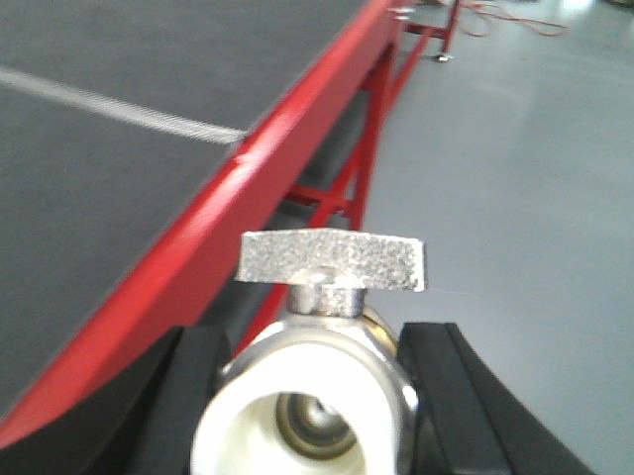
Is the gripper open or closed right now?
It's partly open, with the fingers on either side of the metal fitting.
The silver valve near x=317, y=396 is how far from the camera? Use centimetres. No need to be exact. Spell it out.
nine centimetres
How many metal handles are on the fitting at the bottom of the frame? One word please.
One
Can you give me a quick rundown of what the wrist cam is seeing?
A metal valve with a flat silver handle and a white ring at its near opening sits between two dark gripper fingers. To the left is a dark surface with a white line across it and a red metal frame along its edge. Behind that is a smooth grey floor, with an orange cable lying on it near the top.
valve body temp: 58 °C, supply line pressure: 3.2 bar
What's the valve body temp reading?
The valve body temp is 58 °C.
